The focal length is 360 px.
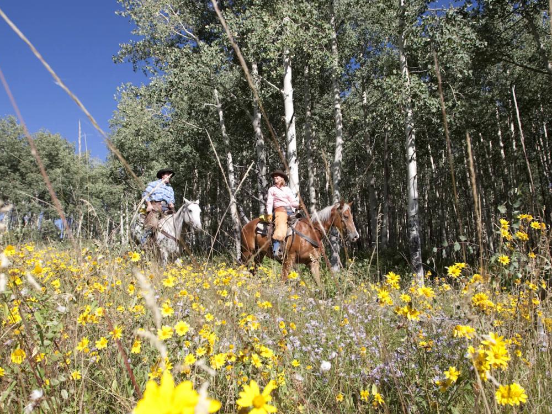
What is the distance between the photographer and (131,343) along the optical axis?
2.10m

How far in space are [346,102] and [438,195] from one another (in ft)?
23.1

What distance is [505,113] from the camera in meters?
15.5

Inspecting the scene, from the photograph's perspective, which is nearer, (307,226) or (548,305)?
(548,305)

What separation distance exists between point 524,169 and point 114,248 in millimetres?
19586

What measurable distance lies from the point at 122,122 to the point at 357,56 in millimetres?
12781

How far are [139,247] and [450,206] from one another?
18271mm

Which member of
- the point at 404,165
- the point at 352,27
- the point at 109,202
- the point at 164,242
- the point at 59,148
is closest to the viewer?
the point at 164,242

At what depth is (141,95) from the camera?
539 inches

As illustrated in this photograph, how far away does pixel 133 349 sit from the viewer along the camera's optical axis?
5.50 feet

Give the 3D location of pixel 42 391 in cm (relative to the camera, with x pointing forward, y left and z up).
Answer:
(142, 91, -72)

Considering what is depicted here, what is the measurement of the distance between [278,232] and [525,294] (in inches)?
232

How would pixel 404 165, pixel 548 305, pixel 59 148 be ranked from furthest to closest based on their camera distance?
pixel 59 148
pixel 404 165
pixel 548 305

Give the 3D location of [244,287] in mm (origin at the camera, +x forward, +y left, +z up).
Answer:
(3832, 332, -855)

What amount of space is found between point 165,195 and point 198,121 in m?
7.57

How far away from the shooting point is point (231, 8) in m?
13.8

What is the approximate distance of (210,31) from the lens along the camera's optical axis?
1512 centimetres

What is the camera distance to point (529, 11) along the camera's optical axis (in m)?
8.91

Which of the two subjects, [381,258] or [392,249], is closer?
[381,258]

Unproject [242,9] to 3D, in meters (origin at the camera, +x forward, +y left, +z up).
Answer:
(13.46, 1.25, 7.38)

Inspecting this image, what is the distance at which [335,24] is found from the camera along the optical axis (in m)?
13.2

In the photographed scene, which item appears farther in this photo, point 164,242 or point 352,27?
point 352,27

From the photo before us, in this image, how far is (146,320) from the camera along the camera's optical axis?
223cm
